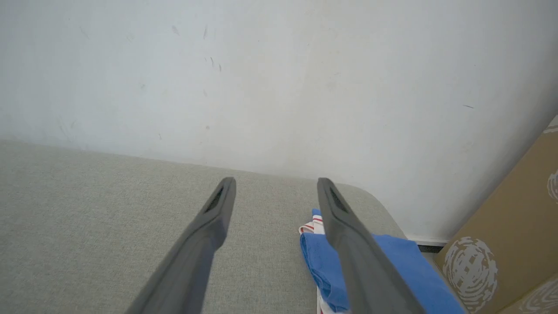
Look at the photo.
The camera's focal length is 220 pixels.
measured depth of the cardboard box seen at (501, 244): 23.3 in
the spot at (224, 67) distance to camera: 19.6 in
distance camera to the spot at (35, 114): 21.3 in
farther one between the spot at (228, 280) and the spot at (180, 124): The spot at (180, 124)
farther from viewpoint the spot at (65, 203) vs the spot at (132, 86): The spot at (132, 86)
